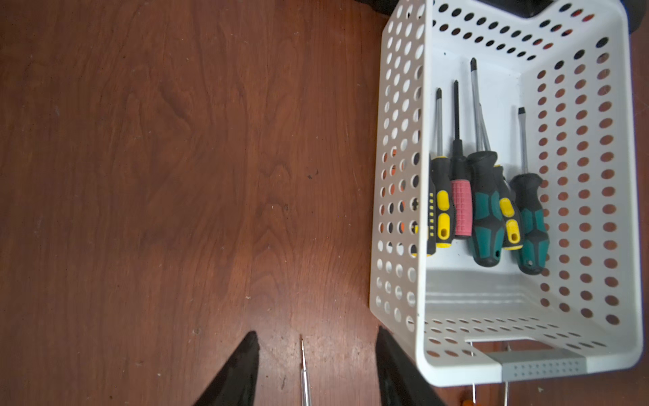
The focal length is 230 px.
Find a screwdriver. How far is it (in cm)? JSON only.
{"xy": [526, 182], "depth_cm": 24.5}
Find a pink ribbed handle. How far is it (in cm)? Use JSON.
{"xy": [460, 185], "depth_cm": 22.8}
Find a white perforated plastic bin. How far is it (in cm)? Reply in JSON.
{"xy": [553, 61], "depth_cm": 24.8}
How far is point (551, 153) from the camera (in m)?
0.244
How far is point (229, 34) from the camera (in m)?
0.207
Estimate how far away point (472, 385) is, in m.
0.235
